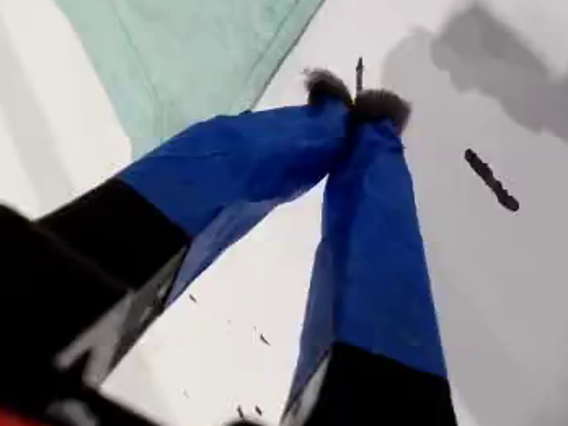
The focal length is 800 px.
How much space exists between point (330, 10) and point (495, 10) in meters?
0.049

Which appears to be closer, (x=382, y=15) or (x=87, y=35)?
(x=382, y=15)

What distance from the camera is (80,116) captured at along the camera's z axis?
12.31 inches

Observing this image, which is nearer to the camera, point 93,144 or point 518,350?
point 518,350

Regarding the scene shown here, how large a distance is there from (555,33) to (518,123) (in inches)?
0.82

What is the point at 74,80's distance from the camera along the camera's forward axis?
310 mm

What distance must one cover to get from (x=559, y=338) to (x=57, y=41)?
0.728 ft

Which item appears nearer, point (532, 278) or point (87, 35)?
point (532, 278)

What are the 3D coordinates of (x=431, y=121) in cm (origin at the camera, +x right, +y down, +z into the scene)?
(3.4, -2.1, 18.4)

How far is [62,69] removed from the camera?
0.315 metres

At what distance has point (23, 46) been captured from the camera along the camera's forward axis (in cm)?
33.7

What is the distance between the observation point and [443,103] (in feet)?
0.590

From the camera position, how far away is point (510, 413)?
0.191 metres

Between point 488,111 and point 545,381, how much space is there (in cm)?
6.3

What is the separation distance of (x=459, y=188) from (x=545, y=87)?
3.4 cm

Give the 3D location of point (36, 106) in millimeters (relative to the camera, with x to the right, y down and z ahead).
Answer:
(-103, -45, 343)

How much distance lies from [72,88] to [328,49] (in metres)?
0.145

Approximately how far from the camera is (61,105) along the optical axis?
32.4cm

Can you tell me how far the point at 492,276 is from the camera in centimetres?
18.4

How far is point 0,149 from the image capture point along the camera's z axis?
386 millimetres

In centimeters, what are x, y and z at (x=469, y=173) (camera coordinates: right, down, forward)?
(4.2, -0.9, 18.0)
